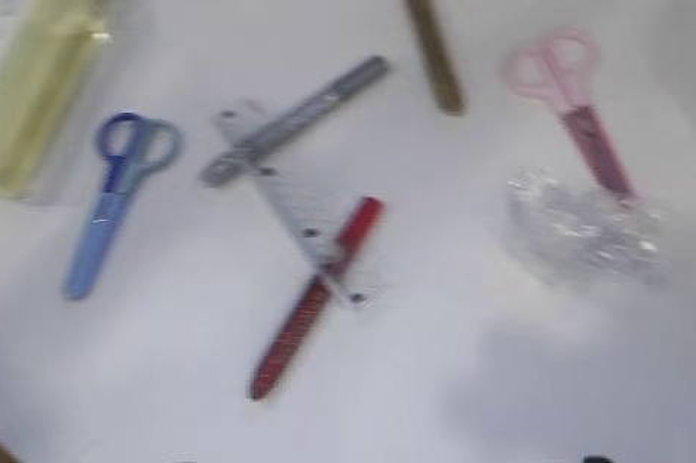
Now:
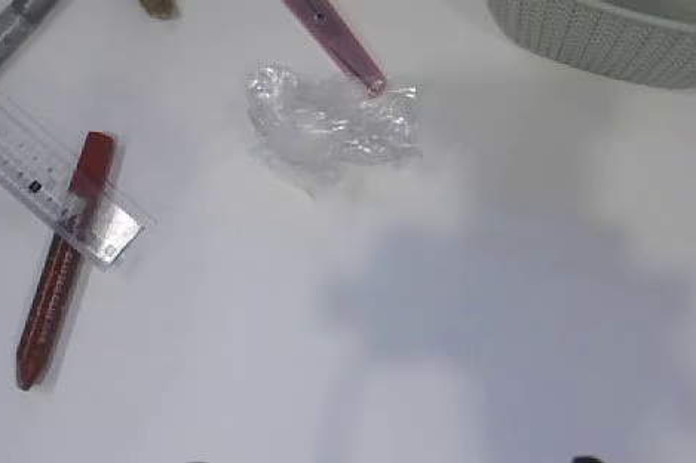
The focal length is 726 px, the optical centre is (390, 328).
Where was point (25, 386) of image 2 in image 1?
[253, 397]
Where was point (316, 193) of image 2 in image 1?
[552, 287]
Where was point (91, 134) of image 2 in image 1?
[365, 198]
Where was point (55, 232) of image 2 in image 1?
[315, 273]
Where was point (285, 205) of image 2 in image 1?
[520, 292]
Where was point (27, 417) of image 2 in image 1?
[251, 424]
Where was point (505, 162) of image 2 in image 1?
out of view
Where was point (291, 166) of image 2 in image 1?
[533, 259]
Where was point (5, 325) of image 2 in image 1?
[254, 341]
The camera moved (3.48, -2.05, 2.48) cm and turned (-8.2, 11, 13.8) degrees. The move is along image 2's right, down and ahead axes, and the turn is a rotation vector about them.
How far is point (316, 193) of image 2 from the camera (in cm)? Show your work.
In image 1: (552, 287)
Lens distortion: small
With the camera's turn undone = (552, 287) rotated by (8.2, -11, -13.8) degrees = (386, 163)
Parallax in x = 386 - 316 = 70 px
Pixels from centre = 386 - 390 = -4 px
Depth = (focal length * move right - pixels from centre * move ahead) / parallax = (726 * 3.48 - (-4) * 2.48) / 70 = (2526.48 - (-9.92)) / 70 = 2536.4 / 70 = 36.2 cm
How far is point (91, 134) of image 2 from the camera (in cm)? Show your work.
In image 1: (365, 198)
Lens distortion: small
With the camera's turn undone = (365, 198) rotated by (8.2, -11, -13.8) degrees = (174, 110)
Parallax in x = 174 - 91 = 83 px
Pixels from centre = 174 - 390 = -216 px
Depth = (focal length * move right - pixels from centre * move ahead) / parallax = (726 * 3.48 - (-216) * 2.48) / 83 = (2526.48 - (-535.68)) / 83 = 3062.16 / 83 = 36.9 cm
